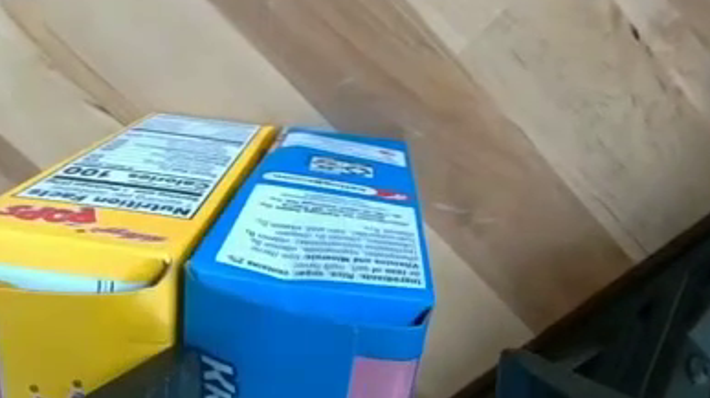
Q: Need the left-right offset of the yellow box at (85, 310) wrt the fingertips.
A: 4.5 centimetres to the left
Q: What lateral offset do the fingertips have to make up to be aligned with the blue box at (312, 347)?
A: 0.6 centimetres to the left
Q: In the wrist image, what vertical offset does the blue box at (312, 347) have from the end effector's pointing axis?
A: 0.9 centimetres up
Q: In the tool frame, what's the up-or-down component of the offset to the yellow box at (85, 310) from the tool axis?
A: 1.4 centimetres up
